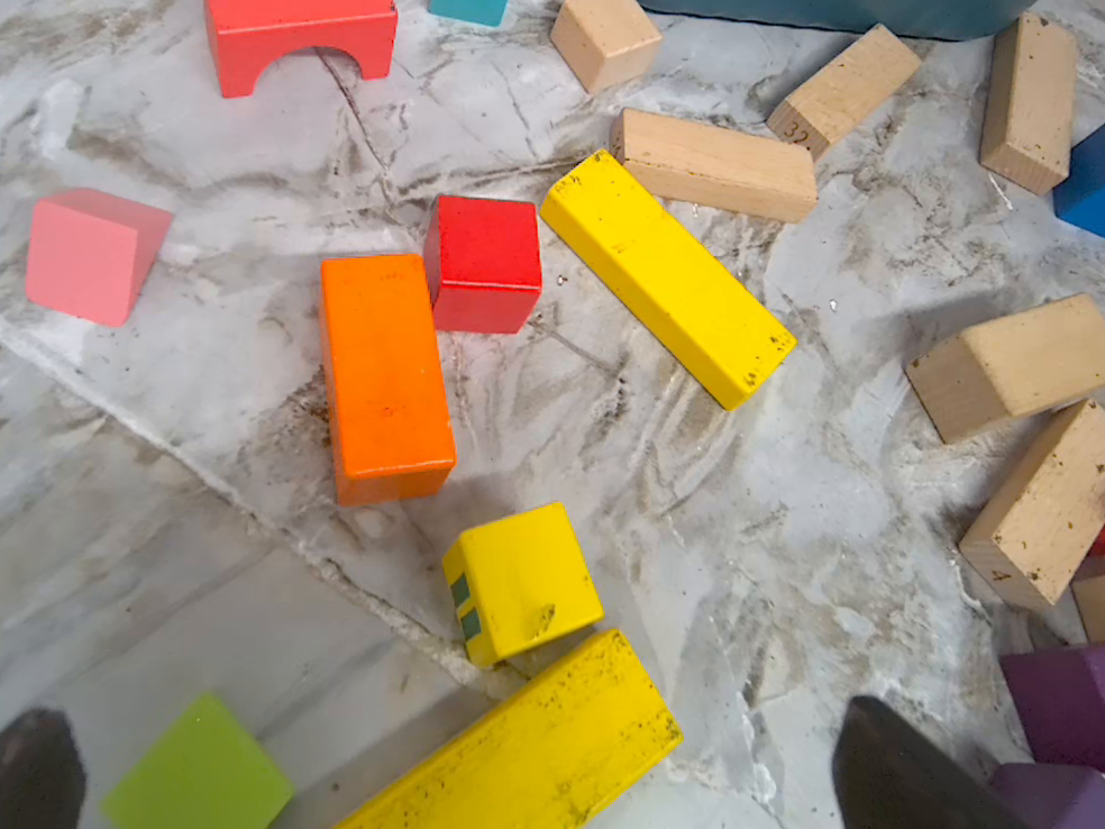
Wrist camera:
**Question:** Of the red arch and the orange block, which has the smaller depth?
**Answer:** I'd say the orange block.

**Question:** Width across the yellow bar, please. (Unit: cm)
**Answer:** roughly 3.1 cm

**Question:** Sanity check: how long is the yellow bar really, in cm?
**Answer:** I make the yellow bar about 8.5 cm.

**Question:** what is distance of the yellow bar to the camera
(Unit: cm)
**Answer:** Estimated at 23.9 cm.

